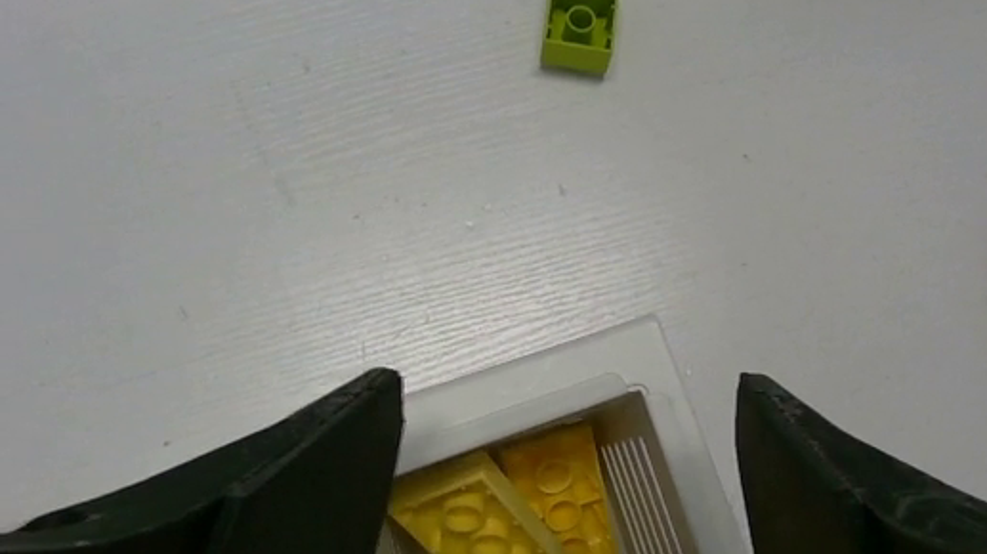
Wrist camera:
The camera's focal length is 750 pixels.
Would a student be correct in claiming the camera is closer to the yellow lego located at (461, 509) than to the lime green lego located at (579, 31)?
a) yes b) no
a
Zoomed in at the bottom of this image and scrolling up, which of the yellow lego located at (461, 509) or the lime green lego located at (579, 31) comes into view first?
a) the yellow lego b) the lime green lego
a
